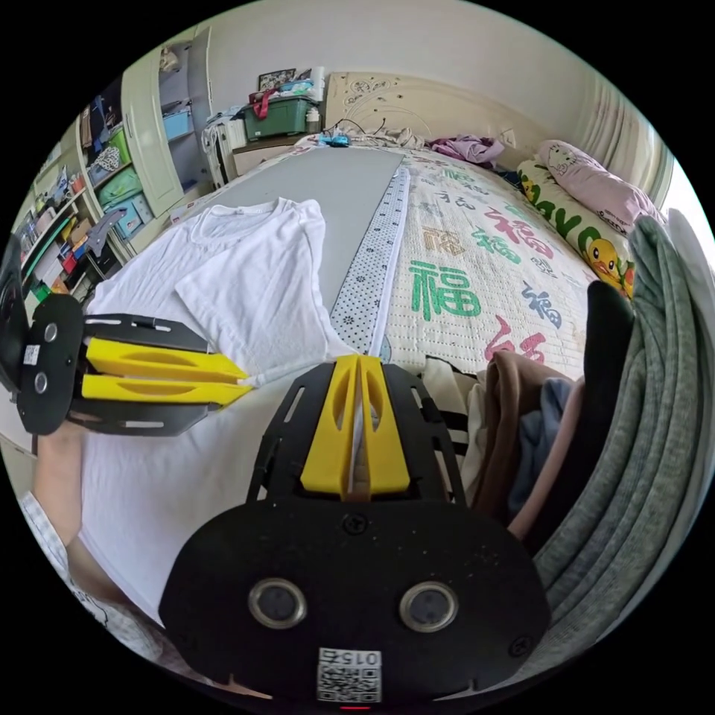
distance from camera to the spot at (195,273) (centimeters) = 24
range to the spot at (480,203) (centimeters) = 48
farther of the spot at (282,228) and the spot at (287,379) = spot at (282,228)
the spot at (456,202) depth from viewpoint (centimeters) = 44
